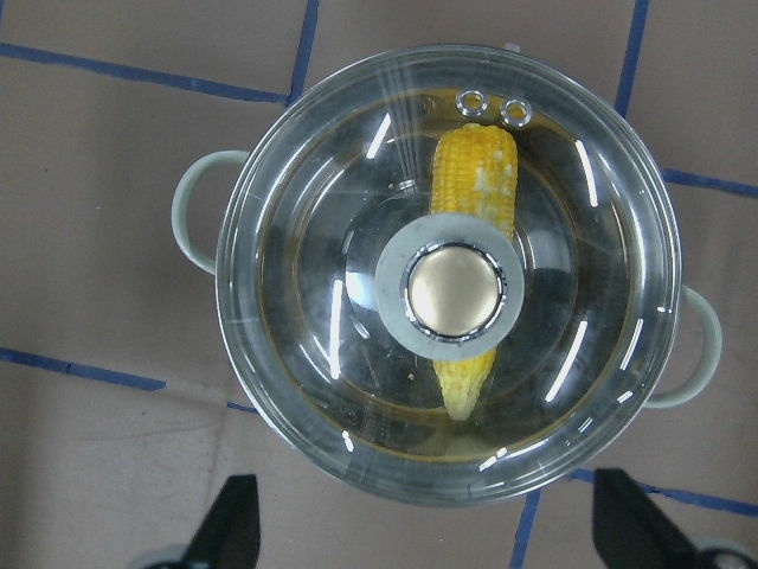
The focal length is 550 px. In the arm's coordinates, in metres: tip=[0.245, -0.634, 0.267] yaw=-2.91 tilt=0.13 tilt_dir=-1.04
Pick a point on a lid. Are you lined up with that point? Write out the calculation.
Lid: pixel (448, 349)
Going straight down, the gripper lands at: (413, 371)
Error right in the image ≈ 0.016 m
Error up in the image ≈ 0.028 m
Image right, in the arm's axes = (cos(yaw), sin(yaw)) = (cos(-2.91), sin(-2.91)) = (-0.973, -0.230)
Image up, in the arm's axes = (-sin(yaw), cos(yaw)) = (0.230, -0.973)
Move = error right × image right + error up × image up = 0.016 × (-0.973, -0.230) + 0.028 × (0.230, -0.973) = (-0.009, -0.031) m
Target = tip + move = (0.245, -0.634) + (-0.009, -0.031) = (0.236, -0.665) m
Length of the move = √((-0.009)² + (-0.031)²) = 0.032 m
Lined up (within 0.02 m)? 0.032 ≥ 0.02, so no
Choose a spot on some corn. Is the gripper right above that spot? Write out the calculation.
Corn: pixel (475, 168)
Going straight down, the gripper lands at: (413, 371)
Error right in the image ≈ 0.039 m
Error up in the image ≈ 0.125 m
Image right, in the arm's axes = (cos(yaw), sin(yaw)) = (cos(-2.91), sin(-2.91)) = (-0.973, -0.230)
Image up, in the arm's axes = (-sin(yaw), cos(yaw)) = (0.230, -0.973)
Move = error right × image right + error up × image up = 0.039 × (-0.973, -0.230) + 0.125 × (0.230, -0.973) = (-0.009, -0.131) m
Target = tip + move = (0.245, -0.634) + (-0.009, -0.131) = (0.236, -0.765) m
Length of the move = √((-0.009)² + (-0.131)²) = 0.131 m
Lined up (within 0.02 m)? 0.131 ≥ 0.02, so no
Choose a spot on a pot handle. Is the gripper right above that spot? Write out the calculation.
Pot handle: pixel (209, 162)
Going straight down, the gripper lands at: (413, 371)
Error right in the image ≈ -0.108 m
Error up in the image ≈ 0.128 m
Image right, in the arm's axes = (cos(yaw), sin(yaw)) = (cos(-2.91), sin(-2.91)) = (-0.973, -0.230)
Image up, in the arm's axes = (-sin(yaw), cos(yaw)) = (0.230, -0.973)
Move = error right × image right + error up × image up = -0.108 × (-0.973, -0.230) + 0.128 × (0.230, -0.973) = (0.135, -0.100) m
Target = tip + move = (0.245, -0.634) + (0.135, -0.100) = (0.380, -0.734) m
Length of the move = √(0.135² + (-0.100)²) = 0.168 m
Lined up (within 0.02 m)? 0.168 ≥ 0.02, so no
